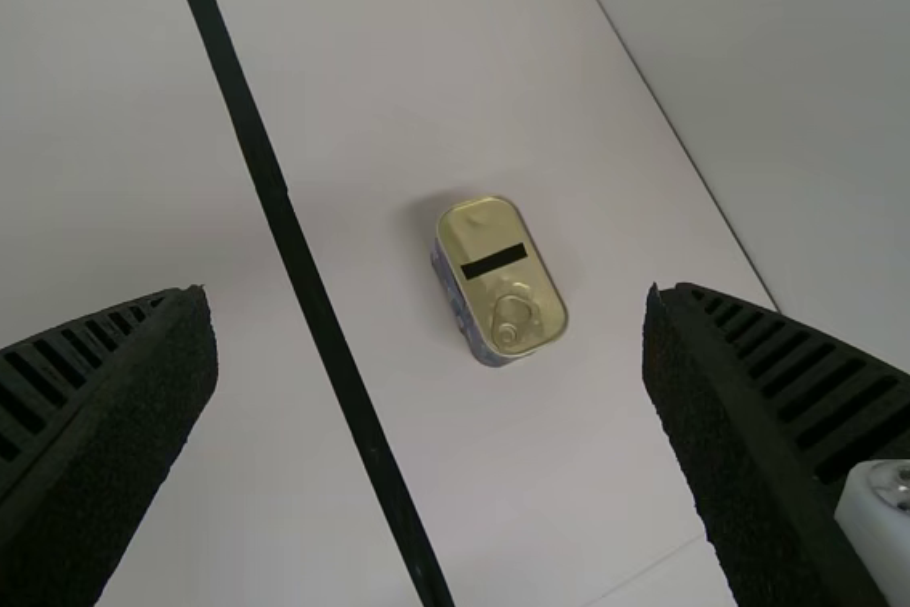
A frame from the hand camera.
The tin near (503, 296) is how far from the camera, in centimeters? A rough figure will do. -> roughly 38cm
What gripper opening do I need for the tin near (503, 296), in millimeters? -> roughly 62mm
